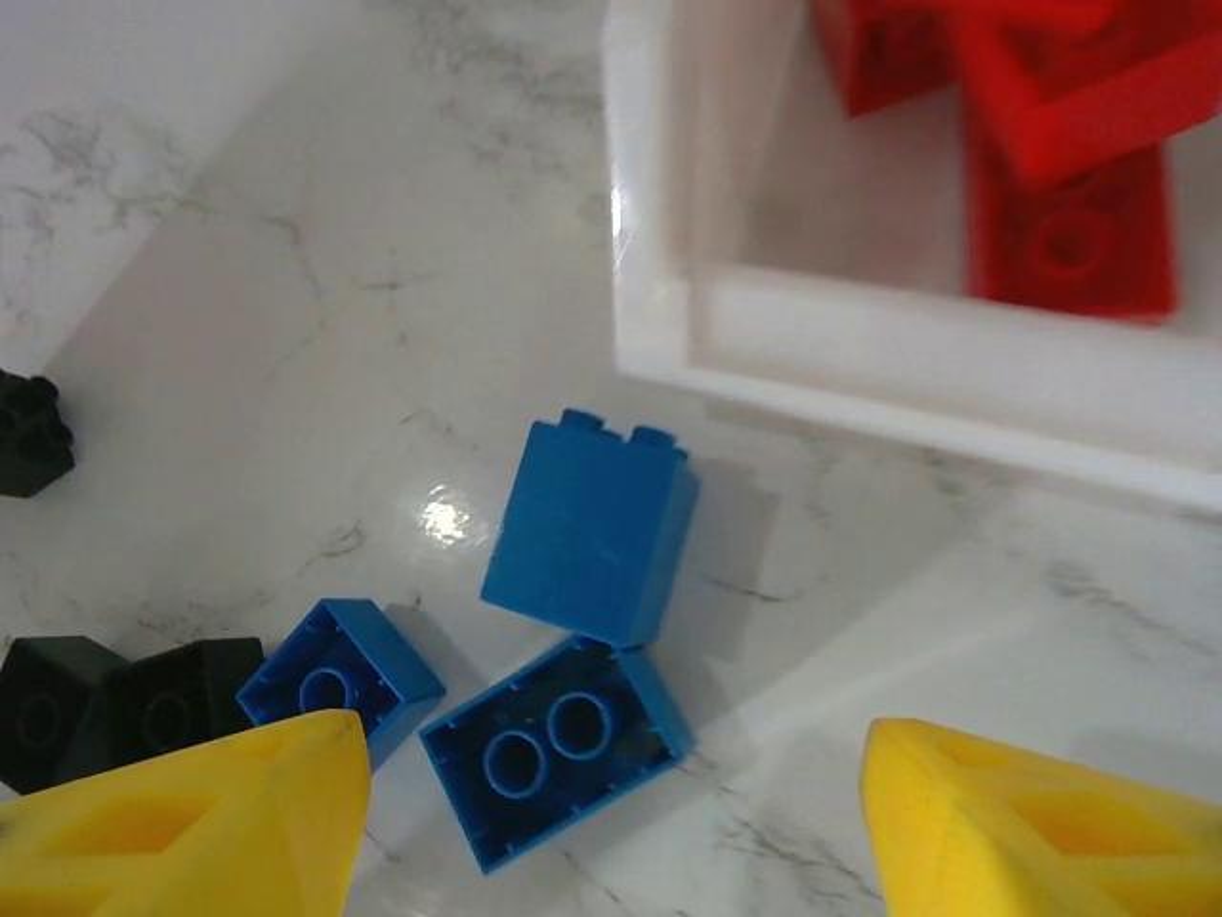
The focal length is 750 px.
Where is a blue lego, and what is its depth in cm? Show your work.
Pixel: (579, 726)
Endpoints: (513, 675), (593, 812)
Size in the image = sqrt((593 - 513)^2 + (812 - 675)^2) = 159 px
True size ≈ 3.1 cm
Depth = focal length * true size / size in the image = 750 * 3.1 / 159 = 14.6 cm
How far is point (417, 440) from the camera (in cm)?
19.6
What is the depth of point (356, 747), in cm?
9.0
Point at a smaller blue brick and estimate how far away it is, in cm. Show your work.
Pixel: (346, 658)
Endpoints: (288, 638), (400, 743)
Size in the image = sqrt((400 - 288)^2 + (743 - 638)^2) = 154 px
True size ≈ 3.5 cm
Depth = focal length * true size / size in the image = 750 * 3.5 / 154 = 17.0 cm
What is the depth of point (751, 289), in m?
0.132
